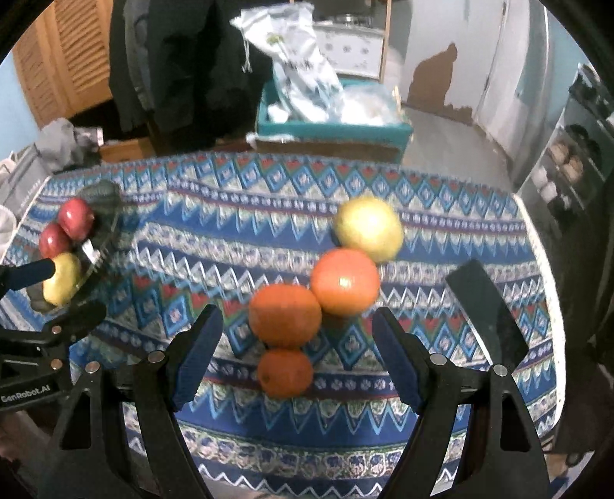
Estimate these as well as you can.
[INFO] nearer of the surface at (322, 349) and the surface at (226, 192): the surface at (322, 349)
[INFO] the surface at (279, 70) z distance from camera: 43cm
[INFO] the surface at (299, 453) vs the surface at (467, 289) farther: the surface at (467, 289)
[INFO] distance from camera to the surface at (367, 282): 20cm
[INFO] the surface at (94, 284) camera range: 23cm
